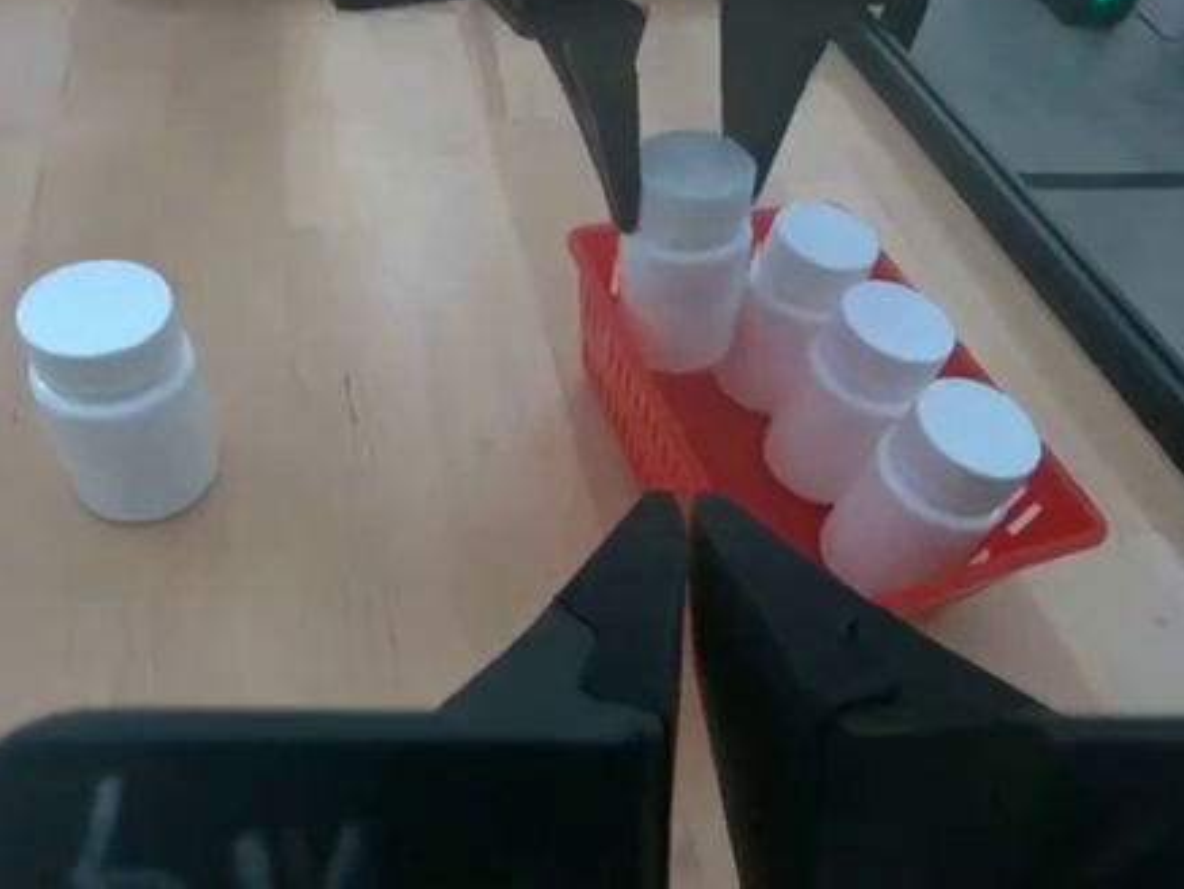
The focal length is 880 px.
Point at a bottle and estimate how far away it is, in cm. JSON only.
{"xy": [115, 375], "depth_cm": 21.4}
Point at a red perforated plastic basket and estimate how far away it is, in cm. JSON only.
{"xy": [1047, 524], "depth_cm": 25.1}
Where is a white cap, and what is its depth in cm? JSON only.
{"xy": [96, 315], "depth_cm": 21.6}
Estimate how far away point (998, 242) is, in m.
0.435
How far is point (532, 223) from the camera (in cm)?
38.4
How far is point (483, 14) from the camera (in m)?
0.508
